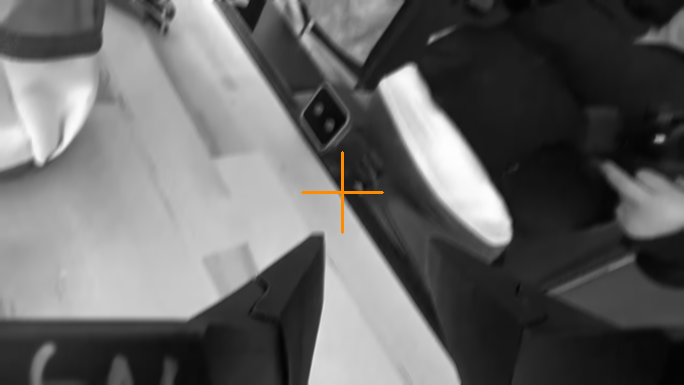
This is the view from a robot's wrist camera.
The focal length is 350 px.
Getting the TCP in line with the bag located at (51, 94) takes 12.9 centimeters left and 4.6 centimeters up.
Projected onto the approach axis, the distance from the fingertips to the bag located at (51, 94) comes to 4.8 centimeters.
